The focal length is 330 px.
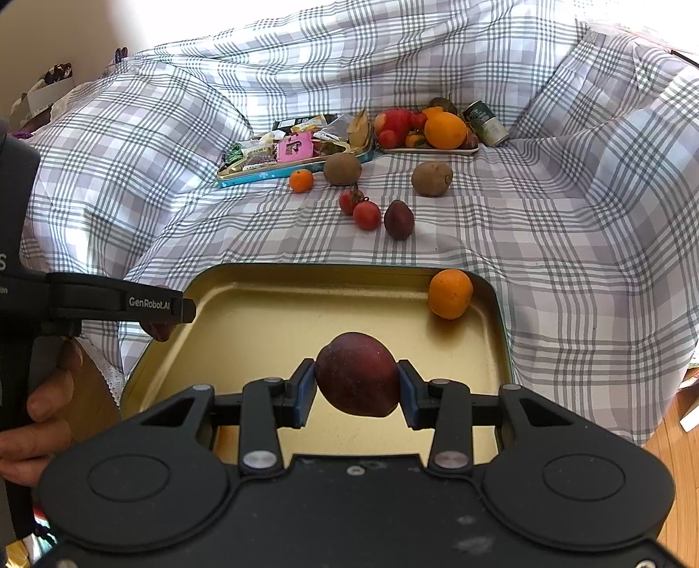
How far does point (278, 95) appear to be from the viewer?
0.620 meters

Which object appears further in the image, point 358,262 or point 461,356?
point 358,262

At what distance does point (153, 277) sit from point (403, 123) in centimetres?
47.3

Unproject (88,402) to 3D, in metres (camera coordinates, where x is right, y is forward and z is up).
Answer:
(-1.027, 0.874, -0.429)

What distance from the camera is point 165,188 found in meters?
0.520

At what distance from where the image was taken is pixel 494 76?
49.0cm

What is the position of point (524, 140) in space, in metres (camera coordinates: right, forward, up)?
(0.287, 0.475, 0.258)

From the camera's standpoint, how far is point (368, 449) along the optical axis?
22.2cm

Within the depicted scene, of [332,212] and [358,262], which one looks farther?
[332,212]

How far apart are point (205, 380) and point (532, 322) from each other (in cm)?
31.2

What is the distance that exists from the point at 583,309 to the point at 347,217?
12.04 inches

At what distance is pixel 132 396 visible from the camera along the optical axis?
22.5 cm

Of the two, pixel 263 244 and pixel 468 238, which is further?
pixel 263 244

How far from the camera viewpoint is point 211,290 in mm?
344

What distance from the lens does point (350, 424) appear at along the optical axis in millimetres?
238

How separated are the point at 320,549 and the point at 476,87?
69.8 cm

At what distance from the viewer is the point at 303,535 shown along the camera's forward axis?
39mm
